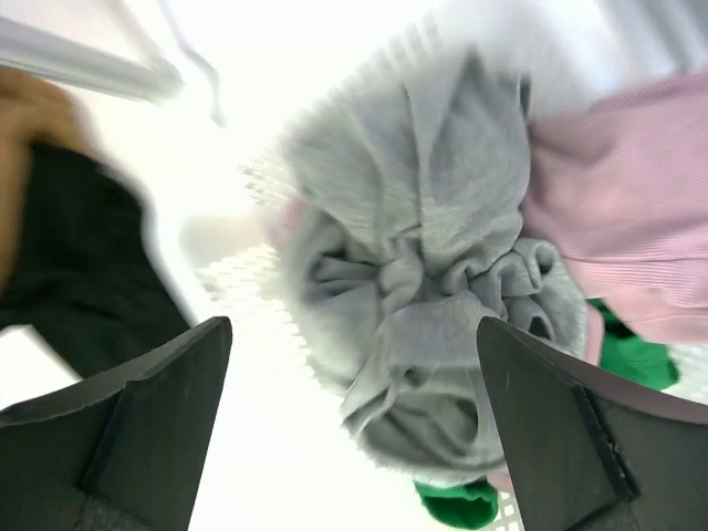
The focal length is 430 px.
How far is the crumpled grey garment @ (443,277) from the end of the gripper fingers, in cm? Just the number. 9.0
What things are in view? In view are a grey cloth, pink fabric, green fabric, a white perforated surface, a blurry black and tan item on the left, and two dark gripper fingers.
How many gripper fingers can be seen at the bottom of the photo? Two gripper fingers can be seen.
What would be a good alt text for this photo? A gripper reaches toward a crumpled grey cloth lying among other fabrics on a white perforated surface.
